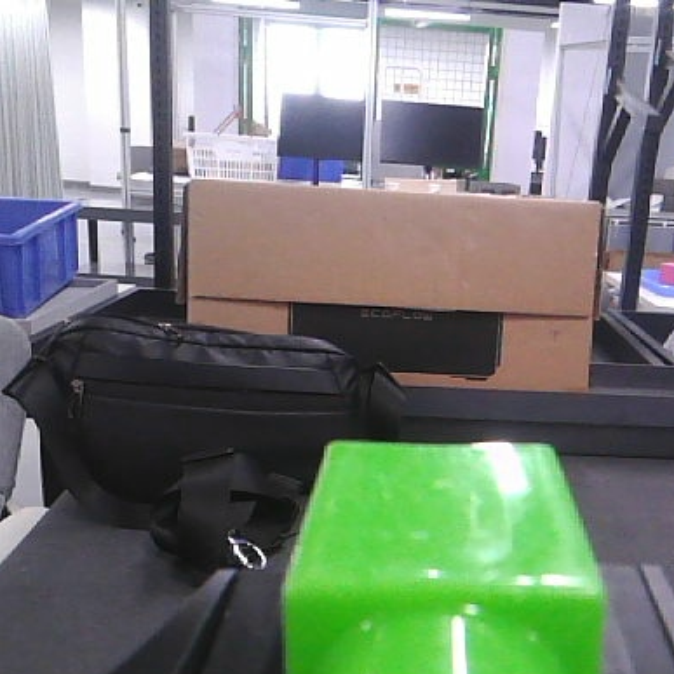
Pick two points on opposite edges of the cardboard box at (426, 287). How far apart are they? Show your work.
Real size ≈ 45.6 cm
Endpoints: (182, 275), (596, 297)
Size in pixels = √((596 − 182)² + (297 − 275)²) = 415 px
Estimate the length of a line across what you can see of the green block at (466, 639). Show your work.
Real size ≈ 3.0 cm
Endpoints: (284, 639), (601, 639)
Size in pixels = 601 − 284 = 317 px
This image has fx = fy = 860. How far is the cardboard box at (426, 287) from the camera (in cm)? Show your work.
Depth = focal length × real size ÷ size in pixels = 860 × 45.6 ÷ 415 = 94.5 cm
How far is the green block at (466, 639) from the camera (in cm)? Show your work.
Depth = focal length × real size ÷ size in pixels = 860 × 3.0 ÷ 317 = 8.1 cm
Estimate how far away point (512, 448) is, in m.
0.106
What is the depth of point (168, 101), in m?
1.703
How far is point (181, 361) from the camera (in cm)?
78.8
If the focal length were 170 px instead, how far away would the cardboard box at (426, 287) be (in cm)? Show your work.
Depth = focal length × real size ÷ size in pixels = 170 × 45.6 ÷ 415 = 18.7 cm
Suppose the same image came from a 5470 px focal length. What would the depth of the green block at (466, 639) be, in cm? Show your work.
Depth = focal length × real size ÷ size in pixels = 5470 × 3.0 ÷ 317 = 51.8 cm
